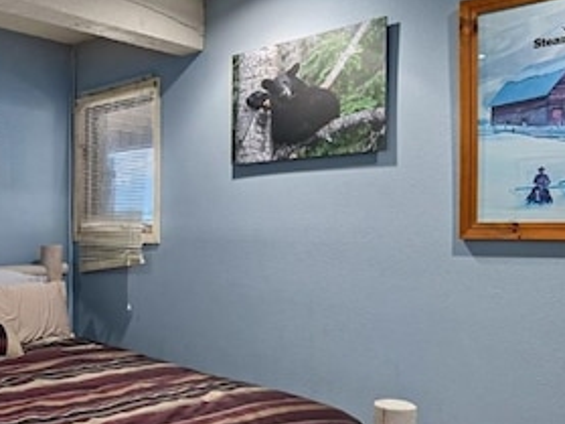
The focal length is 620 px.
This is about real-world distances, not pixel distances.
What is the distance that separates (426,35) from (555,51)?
0.46 m

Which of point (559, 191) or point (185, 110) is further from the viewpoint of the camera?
point (185, 110)

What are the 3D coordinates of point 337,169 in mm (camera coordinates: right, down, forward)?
(207, -178, 2729)

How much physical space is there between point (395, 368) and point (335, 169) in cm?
84

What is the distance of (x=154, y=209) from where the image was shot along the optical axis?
3365 millimetres

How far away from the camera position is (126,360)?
2.50 metres

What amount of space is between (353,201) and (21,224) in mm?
1973

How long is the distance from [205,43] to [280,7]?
47 centimetres

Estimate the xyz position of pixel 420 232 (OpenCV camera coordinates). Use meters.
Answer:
(0.49, 0.08, 2.51)

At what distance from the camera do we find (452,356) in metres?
2.42

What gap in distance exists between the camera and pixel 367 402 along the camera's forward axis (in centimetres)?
262

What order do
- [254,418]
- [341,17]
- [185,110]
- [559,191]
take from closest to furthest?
1. [254,418]
2. [559,191]
3. [341,17]
4. [185,110]

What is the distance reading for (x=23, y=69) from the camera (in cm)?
347

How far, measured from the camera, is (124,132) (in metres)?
3.53

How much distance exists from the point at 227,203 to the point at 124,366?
3.34 feet

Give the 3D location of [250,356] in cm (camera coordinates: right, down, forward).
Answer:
(-17, 69, 298)

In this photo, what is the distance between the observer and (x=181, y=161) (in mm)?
3274

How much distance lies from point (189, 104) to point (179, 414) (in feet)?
6.19

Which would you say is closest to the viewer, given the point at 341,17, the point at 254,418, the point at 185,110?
the point at 254,418

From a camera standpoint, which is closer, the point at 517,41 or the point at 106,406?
the point at 106,406

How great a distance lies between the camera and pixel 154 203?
11.0 ft

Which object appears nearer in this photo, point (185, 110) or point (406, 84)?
point (406, 84)

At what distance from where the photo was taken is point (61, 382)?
208 cm
